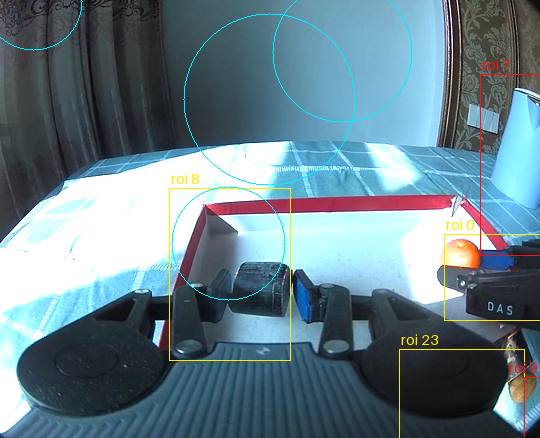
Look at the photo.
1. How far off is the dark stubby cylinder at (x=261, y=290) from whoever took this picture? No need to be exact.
13 cm
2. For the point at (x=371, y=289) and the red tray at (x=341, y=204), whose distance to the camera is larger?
The red tray at (x=341, y=204)
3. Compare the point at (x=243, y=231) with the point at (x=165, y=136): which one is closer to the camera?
The point at (x=243, y=231)
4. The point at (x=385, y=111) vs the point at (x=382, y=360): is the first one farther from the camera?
Yes
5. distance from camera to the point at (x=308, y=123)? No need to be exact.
101 cm
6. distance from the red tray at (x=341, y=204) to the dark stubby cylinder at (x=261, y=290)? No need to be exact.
16 cm
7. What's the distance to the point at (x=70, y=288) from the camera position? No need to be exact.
19 cm
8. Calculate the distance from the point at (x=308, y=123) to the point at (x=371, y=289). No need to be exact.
94 cm
